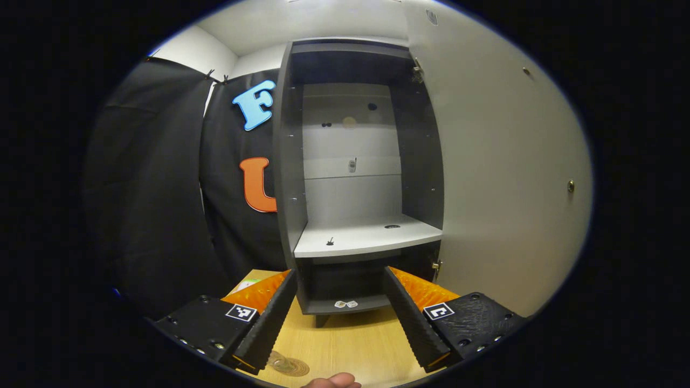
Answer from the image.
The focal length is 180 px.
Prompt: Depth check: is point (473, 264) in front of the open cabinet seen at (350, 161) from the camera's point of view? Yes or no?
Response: Yes

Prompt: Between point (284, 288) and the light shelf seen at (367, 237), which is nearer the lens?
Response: Point (284, 288)

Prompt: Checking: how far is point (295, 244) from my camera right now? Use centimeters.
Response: 33.5 cm

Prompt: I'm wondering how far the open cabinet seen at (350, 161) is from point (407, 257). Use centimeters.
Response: 41.7 cm

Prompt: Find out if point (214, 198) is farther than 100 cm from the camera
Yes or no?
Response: No

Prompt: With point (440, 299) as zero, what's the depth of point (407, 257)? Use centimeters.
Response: 45.1 cm

